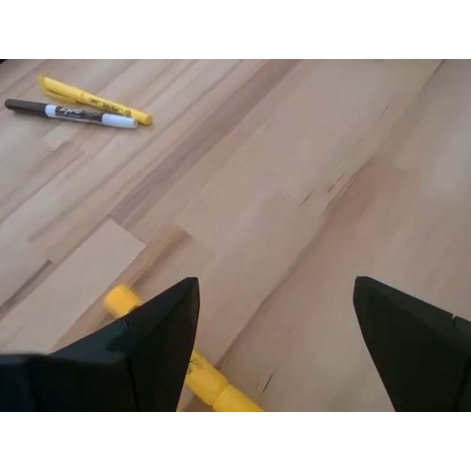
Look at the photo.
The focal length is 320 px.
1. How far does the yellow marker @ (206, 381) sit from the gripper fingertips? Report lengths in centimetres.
9.7
